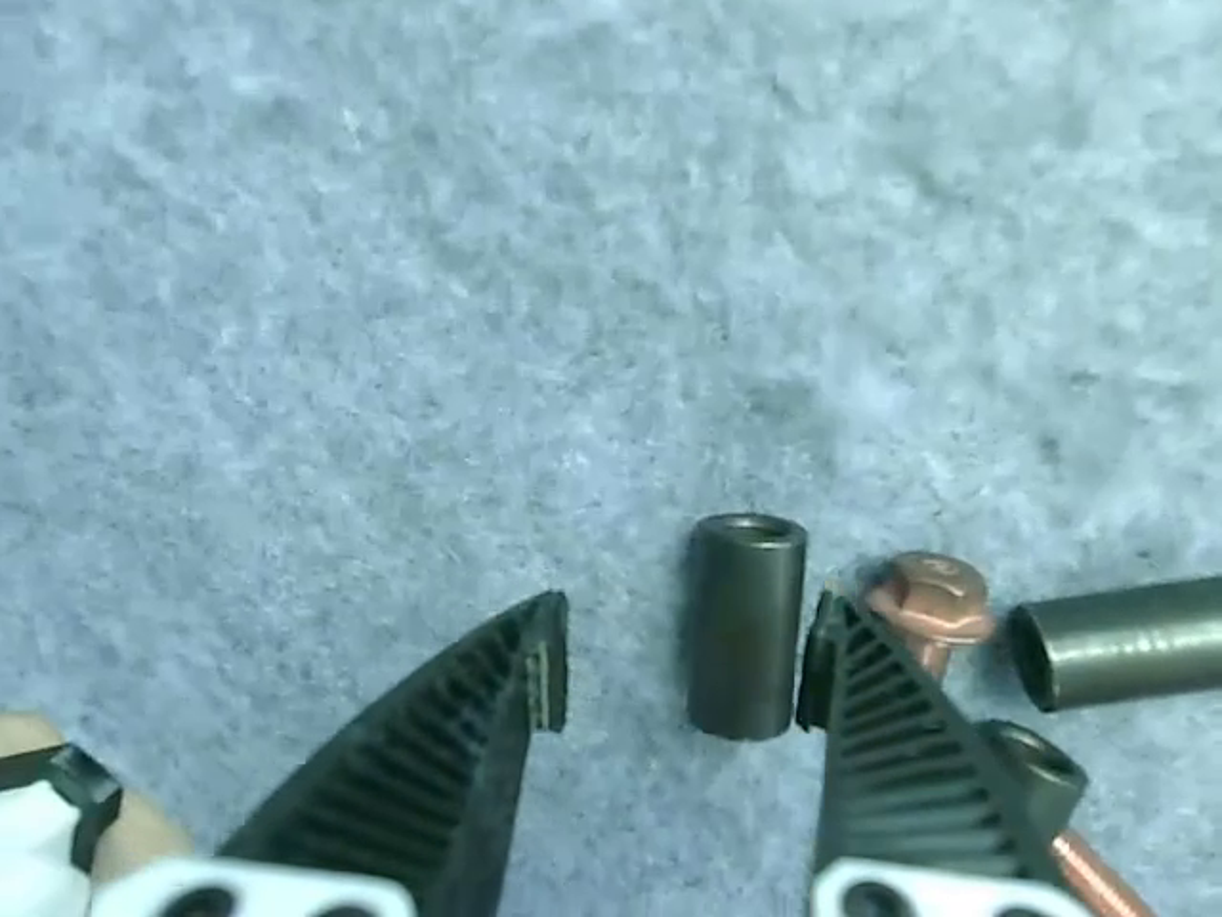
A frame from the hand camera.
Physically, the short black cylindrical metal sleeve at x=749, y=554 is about 3.6 centimeters in length.
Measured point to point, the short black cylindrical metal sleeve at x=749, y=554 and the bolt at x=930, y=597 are 2.9 centimeters apart.
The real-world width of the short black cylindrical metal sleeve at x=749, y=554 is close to 1.8 centimeters.
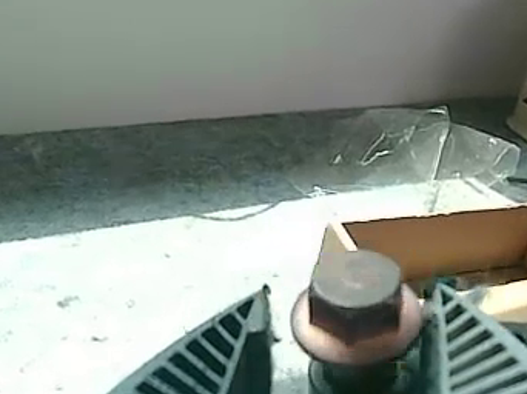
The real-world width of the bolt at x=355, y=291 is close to 1.6 centimeters.
